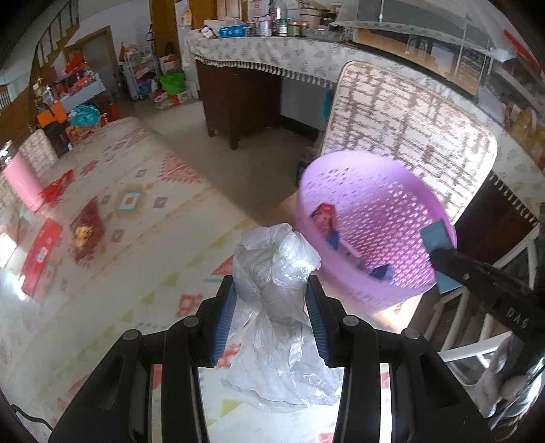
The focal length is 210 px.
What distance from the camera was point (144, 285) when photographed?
177 mm

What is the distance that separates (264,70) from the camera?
33.02 inches

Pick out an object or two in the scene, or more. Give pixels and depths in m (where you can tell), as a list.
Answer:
- crumpled clear plastic bag (273, 266)
- pink bottle (20, 181)
- dark red tray (85, 228)
- long red box (41, 262)
- patterned panel (409, 130): 0.346 m
- purple mesh basket (358, 157)

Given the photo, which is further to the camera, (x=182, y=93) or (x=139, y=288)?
(x=182, y=93)

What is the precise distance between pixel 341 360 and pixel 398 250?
32.2 cm

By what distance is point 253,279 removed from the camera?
104 mm

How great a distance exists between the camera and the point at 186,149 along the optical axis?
159.2 cm

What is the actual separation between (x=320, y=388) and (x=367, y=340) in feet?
0.239

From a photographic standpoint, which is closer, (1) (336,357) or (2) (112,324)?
(1) (336,357)

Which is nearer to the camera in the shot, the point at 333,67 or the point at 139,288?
the point at 139,288

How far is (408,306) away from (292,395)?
0.418 m

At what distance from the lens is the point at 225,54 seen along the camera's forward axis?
902mm

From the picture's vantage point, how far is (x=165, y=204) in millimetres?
237

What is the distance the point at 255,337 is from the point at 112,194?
297mm

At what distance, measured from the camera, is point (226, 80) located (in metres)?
1.091

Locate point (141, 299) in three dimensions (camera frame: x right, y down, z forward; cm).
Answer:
(-12.8, 7.1, 16.8)

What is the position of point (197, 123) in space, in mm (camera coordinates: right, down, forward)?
(-759, -1059, 1868)

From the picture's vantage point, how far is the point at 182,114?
80.46 inches
